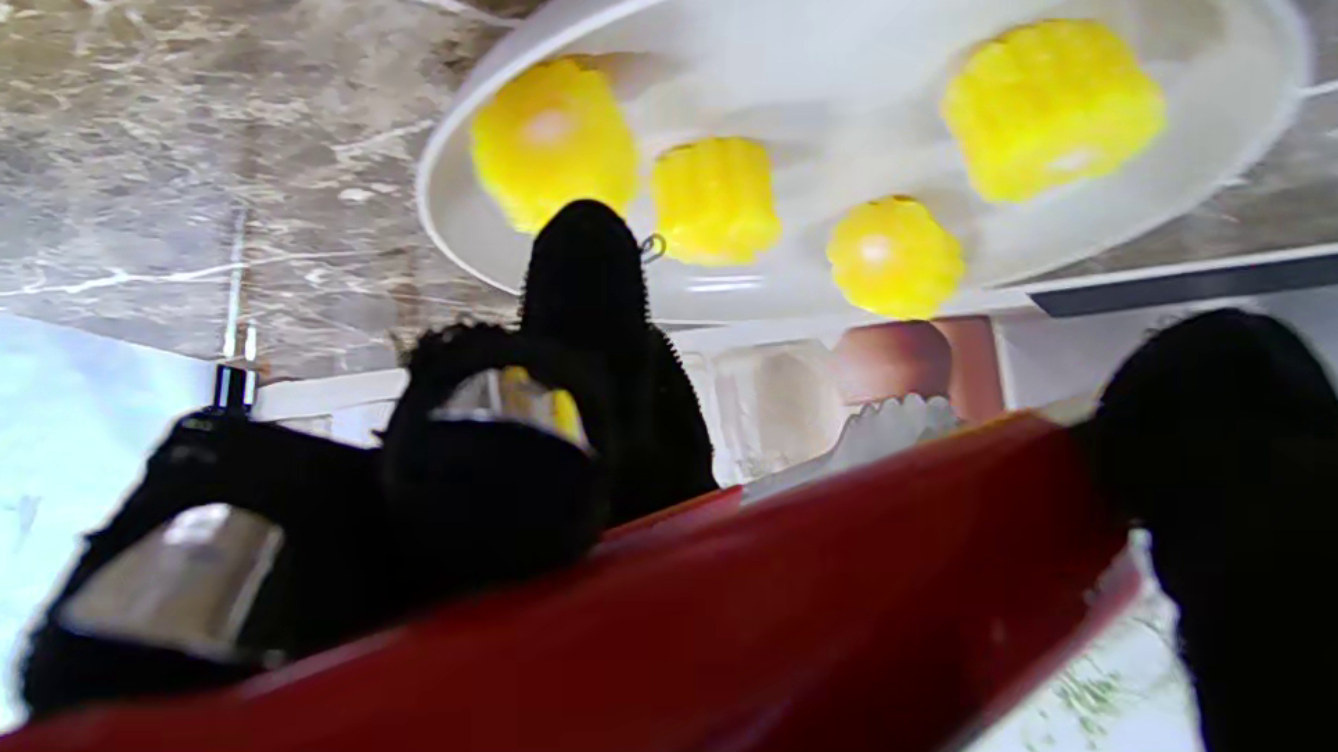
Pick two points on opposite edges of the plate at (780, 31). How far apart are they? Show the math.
True size ≈ 20.8 cm
Edges: (417, 173), (1302, 20)
Apparent size = √((1302 - 417)² + (173 - 20)²) = 898 px
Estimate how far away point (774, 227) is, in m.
0.265
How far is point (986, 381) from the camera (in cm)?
52.6
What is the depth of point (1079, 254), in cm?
29.1
